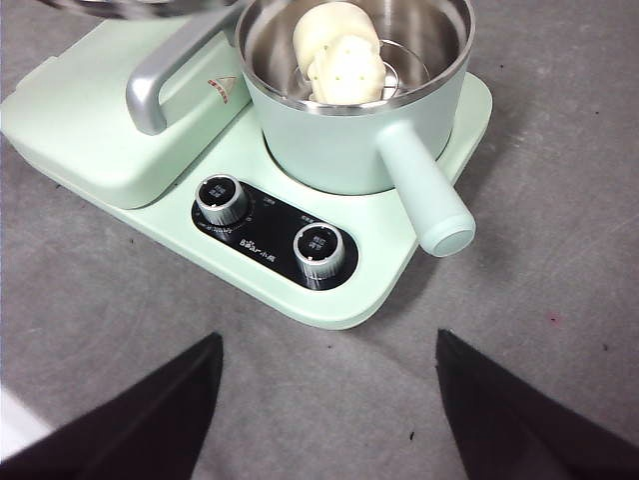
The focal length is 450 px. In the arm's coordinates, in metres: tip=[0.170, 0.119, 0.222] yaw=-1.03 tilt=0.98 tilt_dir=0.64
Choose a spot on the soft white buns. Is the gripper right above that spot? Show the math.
Soft white buns: pixel (339, 45)
Spot straight below the gripper: (372, 465)
Error right in the picture ≈ -0.002 m
Error up in the picture ≈ 0.234 m
Picture right, in the arm's axes = (cos(yaw), sin(yaw)) = (cos(-1.03), sin(-1.03)) = (0.515, -0.857)
Picture up, in the arm's axes = (-sin(yaw), cos(yaw)) = (0.857, 0.515)
Move = error right × picture right + error up × picture up = -0.002 × (0.515, -0.857) + 0.234 × (0.857, 0.515) = (0.200, 0.122) m
Target = tip + move = (0.170, 0.119) + (0.200, 0.122) = (0.370, 0.241) m
Length of the move = √(0.200² + 0.122²) = 0.234 m
Lined up (within 0.02 m)? 0.234 ≥ 0.02, so no
